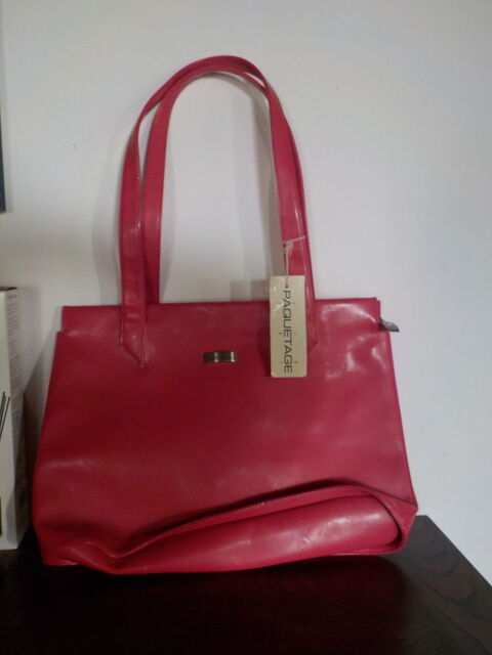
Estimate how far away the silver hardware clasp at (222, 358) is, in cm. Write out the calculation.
Endpoints: (203, 358), (237, 356)
Actual span: about 3.6 cm
Apparent span = sqrt((237 - 203)^2 + (358 - 356)^2) = 34 px
Focal length: about 570 px
Distance from the camera = focal length * actual span / apparent span = 570 * 3.6 / 34 = 60.4 cm
